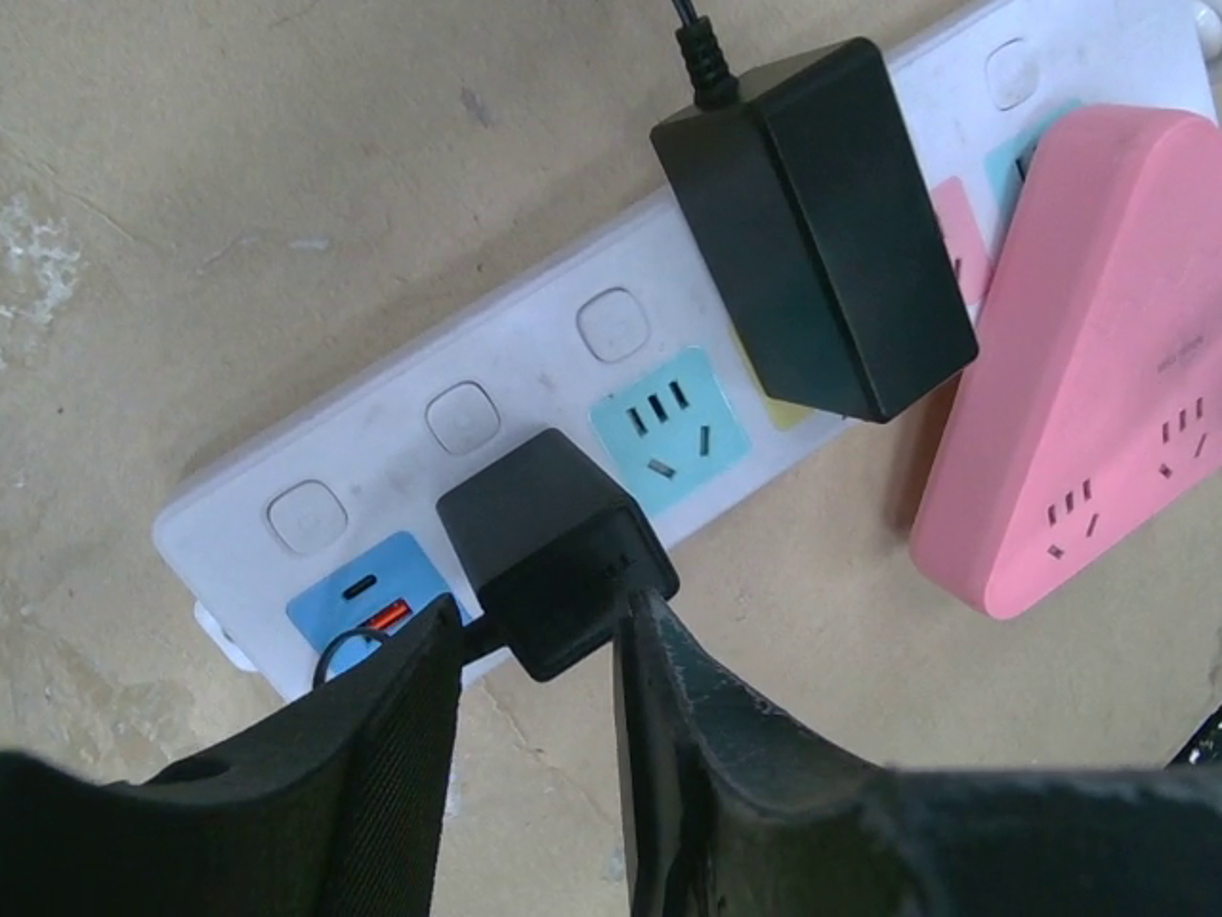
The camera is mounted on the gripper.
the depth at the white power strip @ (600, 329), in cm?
19.5 centimeters.
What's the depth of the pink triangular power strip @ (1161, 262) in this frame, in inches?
7.8 inches.
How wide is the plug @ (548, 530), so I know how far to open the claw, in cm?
About 3.3 centimeters across.
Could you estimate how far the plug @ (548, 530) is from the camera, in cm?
It's 15.2 centimeters away.
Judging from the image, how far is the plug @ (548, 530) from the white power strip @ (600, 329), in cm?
Somewhere around 6.2 centimeters.
